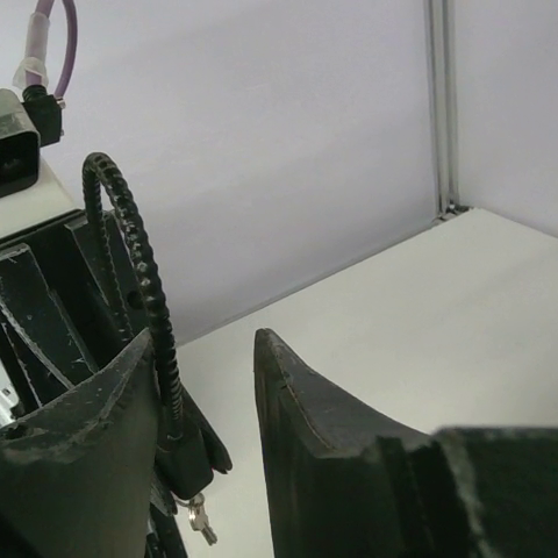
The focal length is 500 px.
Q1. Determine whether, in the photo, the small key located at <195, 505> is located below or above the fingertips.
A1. Below

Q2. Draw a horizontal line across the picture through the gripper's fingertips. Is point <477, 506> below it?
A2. Yes

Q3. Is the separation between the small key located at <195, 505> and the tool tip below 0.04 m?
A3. No

